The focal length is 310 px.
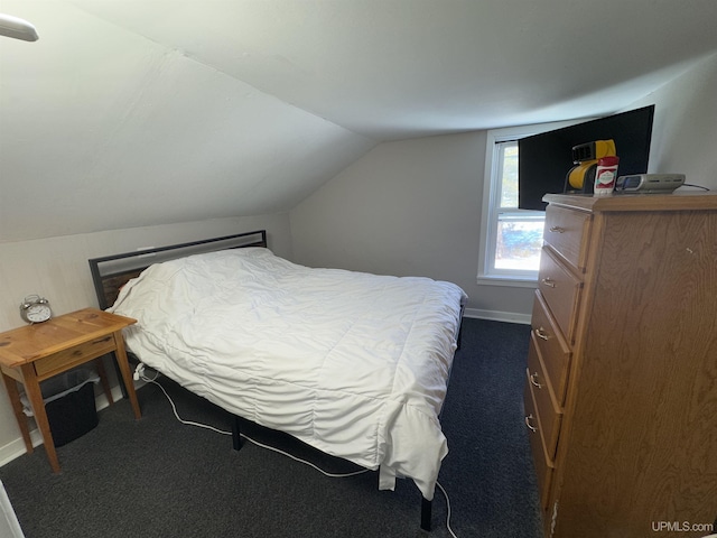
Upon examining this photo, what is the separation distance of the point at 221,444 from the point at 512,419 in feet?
5.90

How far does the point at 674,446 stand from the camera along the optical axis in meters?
1.00

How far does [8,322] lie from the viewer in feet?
5.80

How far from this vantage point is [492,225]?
3.27 m

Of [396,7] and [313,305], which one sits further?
[313,305]

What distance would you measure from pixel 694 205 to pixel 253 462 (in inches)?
82.8

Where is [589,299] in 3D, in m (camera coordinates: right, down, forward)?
(0.74, 0.10, 0.98)

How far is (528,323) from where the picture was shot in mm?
3264

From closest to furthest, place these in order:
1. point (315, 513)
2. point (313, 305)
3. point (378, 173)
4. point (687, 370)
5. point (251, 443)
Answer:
point (687, 370) → point (315, 513) → point (251, 443) → point (313, 305) → point (378, 173)

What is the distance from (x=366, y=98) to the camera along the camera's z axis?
6.45 ft

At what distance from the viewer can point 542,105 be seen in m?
2.24

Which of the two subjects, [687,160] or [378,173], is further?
[378,173]

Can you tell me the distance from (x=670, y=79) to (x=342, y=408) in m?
2.50

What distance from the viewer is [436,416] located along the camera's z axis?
4.14ft

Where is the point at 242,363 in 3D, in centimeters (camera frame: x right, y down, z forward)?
(-58, 47, 154)

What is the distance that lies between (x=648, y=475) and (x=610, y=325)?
563 millimetres

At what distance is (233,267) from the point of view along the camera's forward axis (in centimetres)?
259

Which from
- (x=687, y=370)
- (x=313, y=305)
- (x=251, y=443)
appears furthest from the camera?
(x=313, y=305)

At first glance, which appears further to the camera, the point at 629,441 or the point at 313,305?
the point at 313,305

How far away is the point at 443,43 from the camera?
51.5 inches

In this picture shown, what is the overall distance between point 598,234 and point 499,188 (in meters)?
2.49

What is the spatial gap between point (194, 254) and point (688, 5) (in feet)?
10.3

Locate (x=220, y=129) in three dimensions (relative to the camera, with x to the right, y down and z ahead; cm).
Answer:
(-86, -87, 192)
